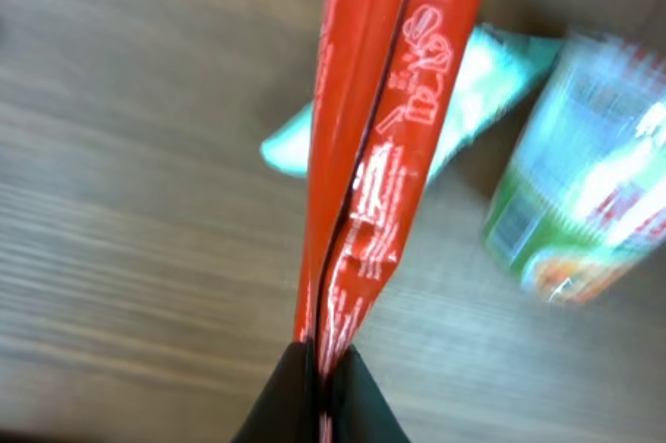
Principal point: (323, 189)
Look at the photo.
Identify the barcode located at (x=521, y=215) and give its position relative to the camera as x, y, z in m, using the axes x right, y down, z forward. [0.094, 0.012, 0.225]
